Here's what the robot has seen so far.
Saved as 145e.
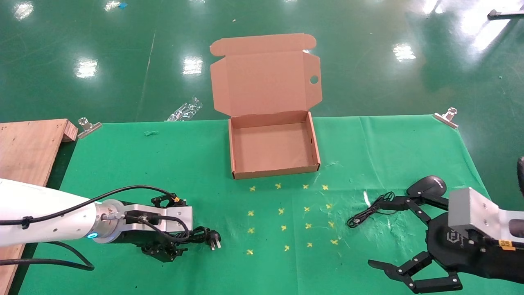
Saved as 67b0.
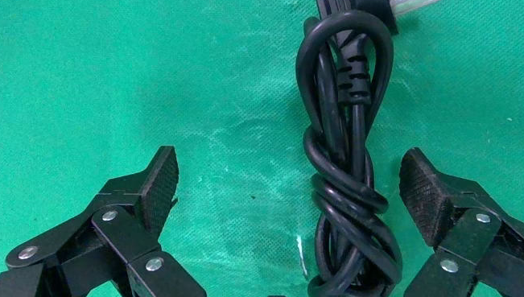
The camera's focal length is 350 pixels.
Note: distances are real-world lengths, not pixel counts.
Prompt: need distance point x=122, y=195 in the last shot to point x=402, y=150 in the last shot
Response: approximately 12.4 cm

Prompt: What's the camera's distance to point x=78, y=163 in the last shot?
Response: approximately 19.2 cm

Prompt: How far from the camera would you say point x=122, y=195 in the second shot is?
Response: approximately 12.1 cm

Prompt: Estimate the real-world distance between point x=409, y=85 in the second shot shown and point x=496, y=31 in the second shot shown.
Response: approximately 4.3 cm

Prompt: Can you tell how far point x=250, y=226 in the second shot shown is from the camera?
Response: approximately 18.0 cm

